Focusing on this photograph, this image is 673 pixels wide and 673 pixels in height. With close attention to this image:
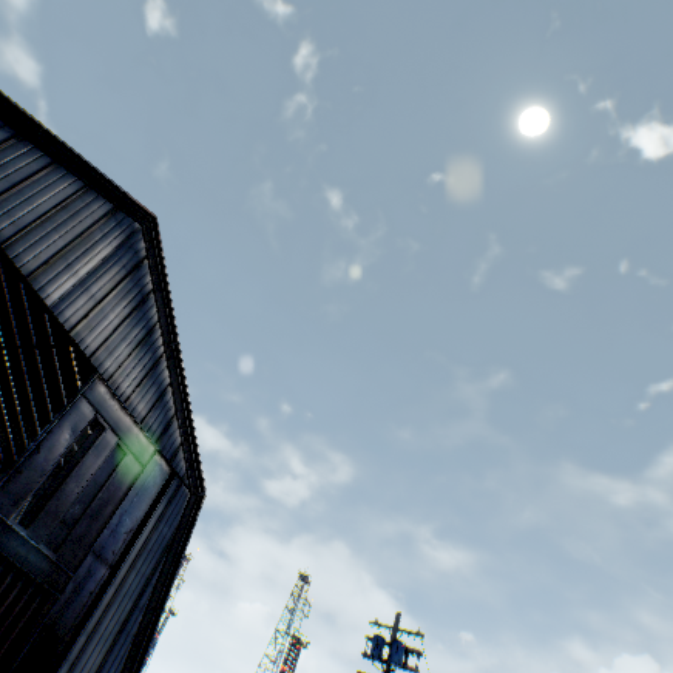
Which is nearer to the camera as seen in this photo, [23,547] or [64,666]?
[23,547]

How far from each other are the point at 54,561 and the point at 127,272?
10751 mm

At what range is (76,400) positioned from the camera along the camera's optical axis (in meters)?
17.3

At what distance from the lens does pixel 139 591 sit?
2025cm

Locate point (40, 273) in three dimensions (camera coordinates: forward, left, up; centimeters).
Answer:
(1625, 1030, 217)

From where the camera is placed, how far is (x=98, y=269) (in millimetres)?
18392

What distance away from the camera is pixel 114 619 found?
1911cm

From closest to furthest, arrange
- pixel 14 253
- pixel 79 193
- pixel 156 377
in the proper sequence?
pixel 14 253 < pixel 79 193 < pixel 156 377

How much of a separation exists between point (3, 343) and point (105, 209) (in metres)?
14.1

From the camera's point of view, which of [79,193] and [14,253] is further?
[79,193]

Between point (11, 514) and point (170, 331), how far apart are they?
9.22 meters

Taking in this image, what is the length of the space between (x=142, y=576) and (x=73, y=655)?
349 cm

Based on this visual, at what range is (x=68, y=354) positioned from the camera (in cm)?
2508

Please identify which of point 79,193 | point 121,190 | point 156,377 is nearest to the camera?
point 79,193

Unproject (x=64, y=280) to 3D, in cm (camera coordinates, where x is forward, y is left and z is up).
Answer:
(1707, 994, 205)

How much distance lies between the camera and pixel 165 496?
2164cm

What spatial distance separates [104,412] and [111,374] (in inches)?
59.9

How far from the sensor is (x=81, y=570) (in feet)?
58.1

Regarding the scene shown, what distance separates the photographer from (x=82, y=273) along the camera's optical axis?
17.8 metres

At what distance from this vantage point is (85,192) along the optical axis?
17.9 m

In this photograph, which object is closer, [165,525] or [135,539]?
[135,539]

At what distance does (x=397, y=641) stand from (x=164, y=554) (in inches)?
404

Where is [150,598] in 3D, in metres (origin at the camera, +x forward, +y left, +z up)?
(20.70, 7.95, -10.85)
